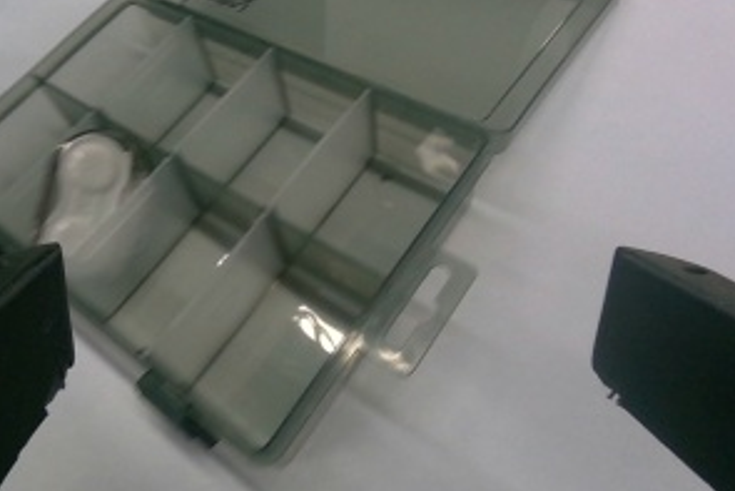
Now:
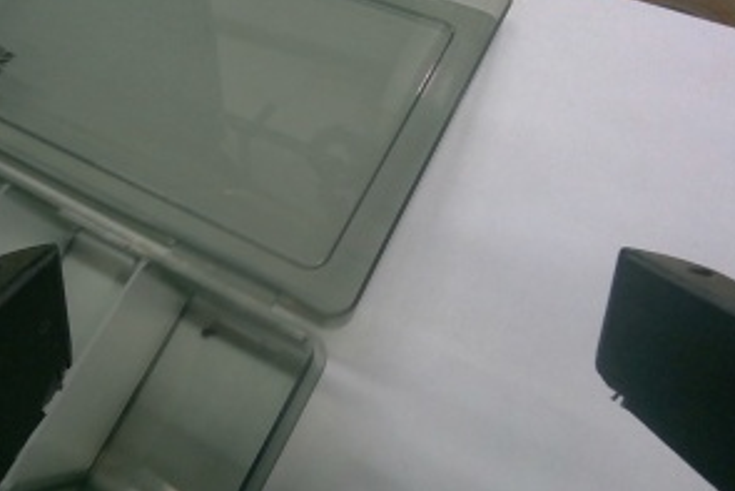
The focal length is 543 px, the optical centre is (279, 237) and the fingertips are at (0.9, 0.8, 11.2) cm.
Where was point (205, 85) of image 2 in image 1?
[388, 25]
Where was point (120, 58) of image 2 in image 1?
[330, 5]
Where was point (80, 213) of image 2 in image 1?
[299, 88]
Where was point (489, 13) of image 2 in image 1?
out of view
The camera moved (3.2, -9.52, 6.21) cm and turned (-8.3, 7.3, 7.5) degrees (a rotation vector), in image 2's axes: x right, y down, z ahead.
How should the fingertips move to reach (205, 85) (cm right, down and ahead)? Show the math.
In image 1: (388, 25)
Lens distortion: small
Corrected for the turn = (388, 25) rotated by (8.3, -7.3, -7.5) degrees = (287, -77)
Shift in y = -77 - 85 = -162 px
Pixels from centre = -77 - 237 = -314 px
Depth = (focal length * move down - pixels from centre * move ahead) / shift = (543 * (-9.52) - (-314) * 6.21) / (-162) = (-5169.36 - (-1949.94)) / (-162) = -3219.42 / (-162) = 19.9 cm
Right of the camera = (x - centre x) * depth / focal length = (205 - 279) * 19.9 / 543 = -2.7 cm
Down from the camera = (y - centre y) * depth / focal length = (85 - 237) * 19.9 / 543 = -5.6 cm
Offset = (right, down, depth) - fingertips = (-2.7, -5.6, 19.9) - (0.9, 0.8, 11.2) = (-3.6, -6.4, 8.7) cm
Between the fingers? no
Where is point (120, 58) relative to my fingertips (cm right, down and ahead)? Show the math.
In image 1: (330, 5)
Lens distortion: small
Corrected for the turn = (330, 5) rotated by (8.3, -7.3, -7.5) degrees = (223, -95)
Shift in y = -95 - 58 = -153 px
Pixels from centre = -95 - 237 = -332 px
Depth = (focal length * move down - pixels from centre * move ahead) / shift = (543 * (-9.52) - (-332) * 6.21) / (-153) = (-5169.36 - (-2061.72)) / (-153) = -3107.64 / (-153) = 20.3 cm
Right of the camera = (x - centre x) * depth / focal length = (120 - 279) * 20.3 / 543 = -5.9 cm
Down from the camera = (y - centre y) * depth / focal length = (58 - 237) * 20.3 / 543 = -6.7 cm
Offset = (right, down, depth) - fingertips = (-5.9, -6.7, 20.3) - (0.9, 0.8, 11.2) = (-6.8, -7.5, 9.1) cm
Between the fingers? no
